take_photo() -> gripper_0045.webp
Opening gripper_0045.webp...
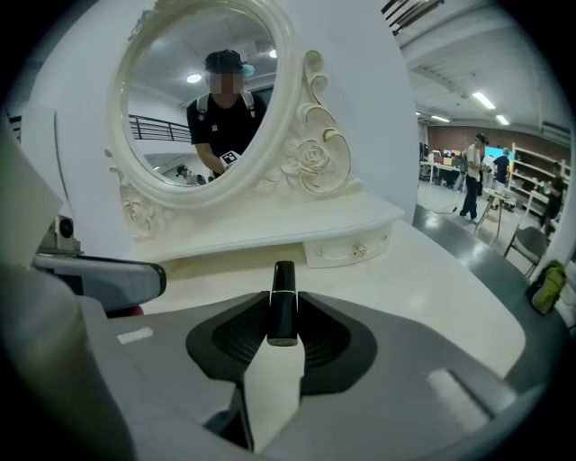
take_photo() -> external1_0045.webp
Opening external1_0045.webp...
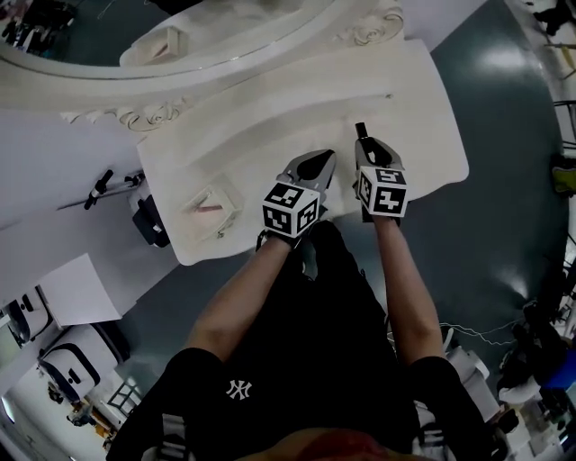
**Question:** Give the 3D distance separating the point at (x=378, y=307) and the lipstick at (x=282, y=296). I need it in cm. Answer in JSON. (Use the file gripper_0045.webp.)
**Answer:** {"estimate_cm": 15.0}

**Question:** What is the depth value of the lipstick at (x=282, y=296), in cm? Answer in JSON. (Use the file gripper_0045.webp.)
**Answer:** {"estimate_cm": 10.4}

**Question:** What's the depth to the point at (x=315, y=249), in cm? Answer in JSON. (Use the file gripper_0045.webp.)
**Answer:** {"estimate_cm": 22.2}

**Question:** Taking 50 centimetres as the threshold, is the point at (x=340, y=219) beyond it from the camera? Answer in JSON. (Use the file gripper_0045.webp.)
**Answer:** {"estimate": false}

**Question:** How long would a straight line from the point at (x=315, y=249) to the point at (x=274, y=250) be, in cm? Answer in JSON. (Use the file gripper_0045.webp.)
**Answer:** {"estimate_cm": 12.4}

